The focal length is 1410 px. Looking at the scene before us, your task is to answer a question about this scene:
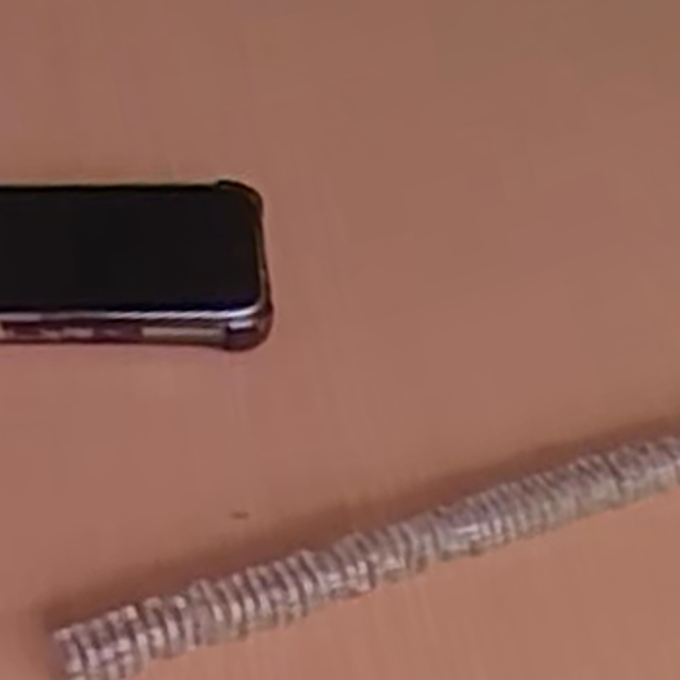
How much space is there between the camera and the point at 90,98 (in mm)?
1074

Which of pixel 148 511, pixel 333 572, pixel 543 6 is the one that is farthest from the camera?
pixel 543 6

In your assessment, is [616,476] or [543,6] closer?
[616,476]

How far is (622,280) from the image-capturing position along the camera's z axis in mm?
1094

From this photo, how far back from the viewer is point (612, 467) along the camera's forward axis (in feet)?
1.300

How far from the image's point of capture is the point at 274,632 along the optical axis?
0.352 m

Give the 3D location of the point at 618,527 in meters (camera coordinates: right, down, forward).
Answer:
(0.077, 0.052, 0.392)

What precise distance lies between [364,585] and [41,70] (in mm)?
770

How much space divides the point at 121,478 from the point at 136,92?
0.674 m

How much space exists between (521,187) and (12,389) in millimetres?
657

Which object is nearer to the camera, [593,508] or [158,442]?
[593,508]

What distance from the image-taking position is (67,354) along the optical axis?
1.417 ft

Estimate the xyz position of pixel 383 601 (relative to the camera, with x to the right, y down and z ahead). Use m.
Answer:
(0.011, 0.067, 0.362)

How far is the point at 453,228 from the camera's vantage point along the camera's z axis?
1.133 m

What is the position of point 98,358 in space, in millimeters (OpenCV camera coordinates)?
(-74, 6, 432)

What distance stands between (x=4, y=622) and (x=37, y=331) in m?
0.105

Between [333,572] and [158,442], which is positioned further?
[158,442]

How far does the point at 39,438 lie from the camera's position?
0.432 meters

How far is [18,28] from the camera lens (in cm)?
100.9

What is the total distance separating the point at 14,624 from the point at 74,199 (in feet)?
0.566

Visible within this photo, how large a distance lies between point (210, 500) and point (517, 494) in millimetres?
103

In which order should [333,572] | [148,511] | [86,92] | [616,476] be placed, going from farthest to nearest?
[86,92] → [148,511] → [616,476] → [333,572]

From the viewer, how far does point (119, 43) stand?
1.017 metres
